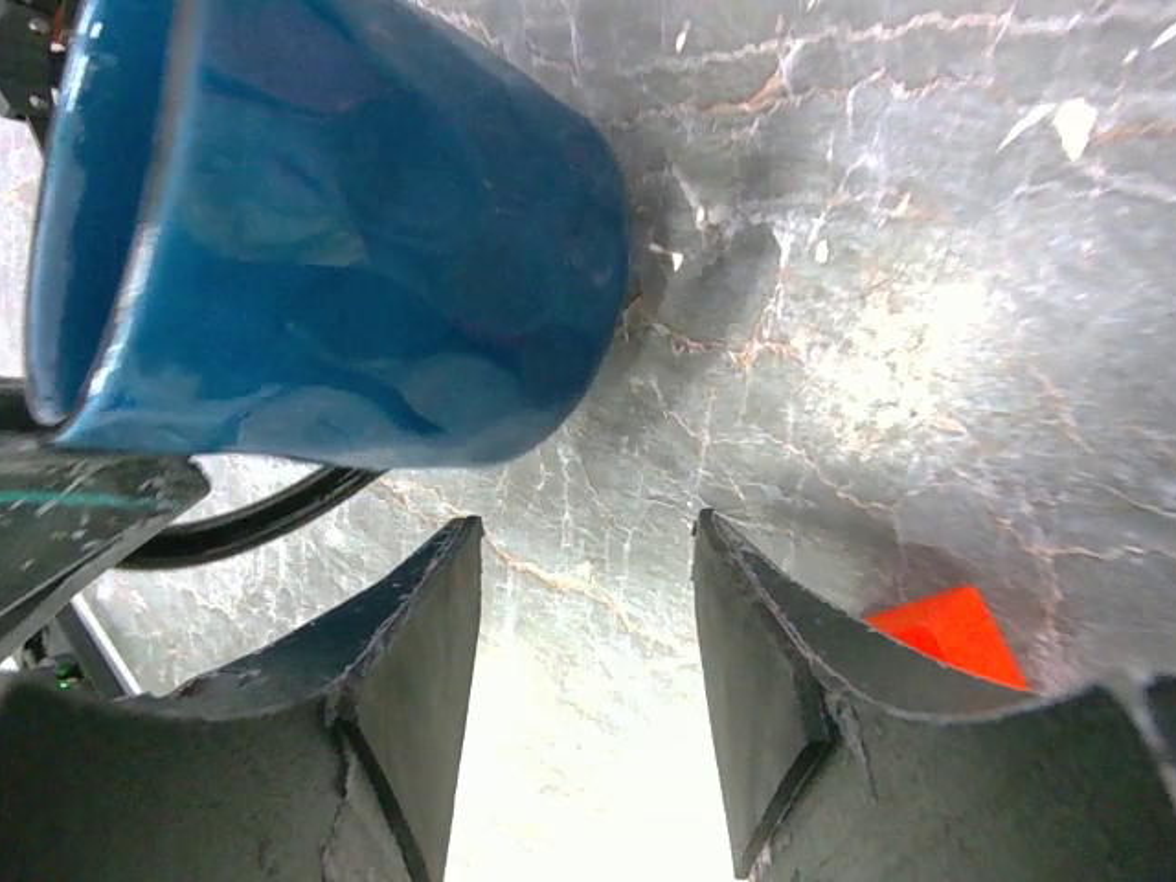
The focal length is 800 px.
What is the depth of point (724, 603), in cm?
11.0
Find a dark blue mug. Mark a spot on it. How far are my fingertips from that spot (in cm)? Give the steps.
Where the fingertips would meet: at (586, 533), depth ≈ 15.0 cm
Dark blue mug: at (331, 243), depth ≈ 10.7 cm
Forward = object depth - fingertip depth = 10.7 - 15.0 = -4.3 cm
Right of the fingertips ≈ -3.4 cm
Down from the fingertips ≈ -4.4 cm
Distance = √(forward² + right² + down²) = √((-4.3)² + (-3.4)² + (-4.4)²) = 7.0 cm
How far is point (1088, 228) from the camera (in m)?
0.118
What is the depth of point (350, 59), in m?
0.106
